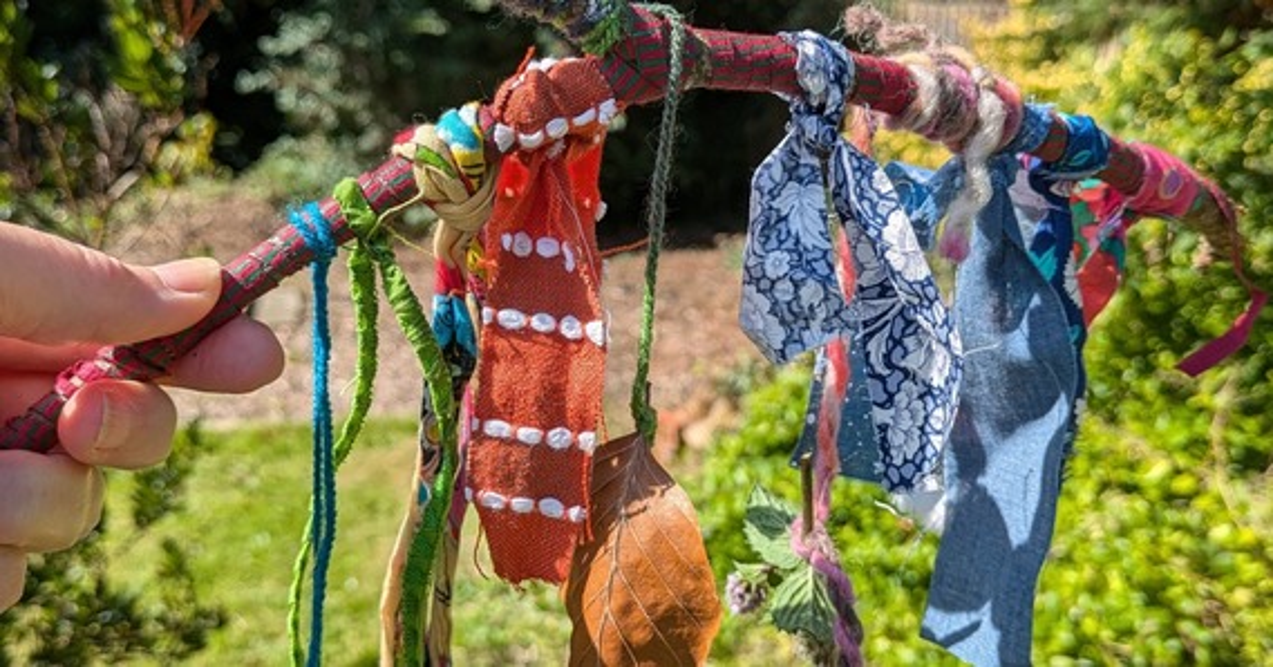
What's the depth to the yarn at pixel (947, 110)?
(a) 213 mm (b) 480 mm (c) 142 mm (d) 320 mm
(b) 480 mm
